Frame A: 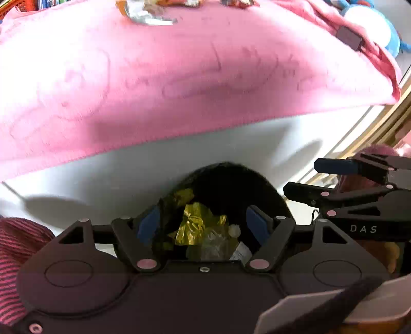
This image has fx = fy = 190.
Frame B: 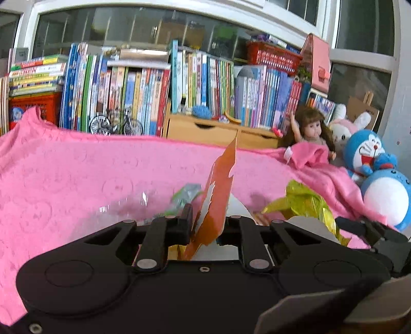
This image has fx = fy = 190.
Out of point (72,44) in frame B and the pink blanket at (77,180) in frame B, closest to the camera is the pink blanket at (77,180) in frame B.
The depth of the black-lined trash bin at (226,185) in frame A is 40 centimeters.
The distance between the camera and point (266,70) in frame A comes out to 15 centimeters.
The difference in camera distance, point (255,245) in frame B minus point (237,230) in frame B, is -3 centimeters.
